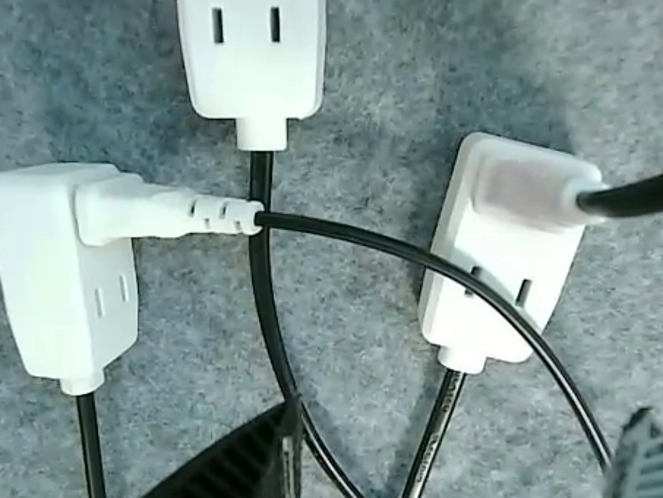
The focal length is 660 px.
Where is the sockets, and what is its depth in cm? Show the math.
Position in the image: (248, 46)
Endpoints: (185, 64), (324, 64)
Size in pixels = 324 - 185 = 139 px
Actual size ≈ 3.7 cm
Distance from the camera = focal length × actual size / size in pixels = 660 × 3.7 / 139 = 17.6 cm
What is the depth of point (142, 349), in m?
0.23
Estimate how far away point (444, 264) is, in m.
0.19
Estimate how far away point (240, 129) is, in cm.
18.8
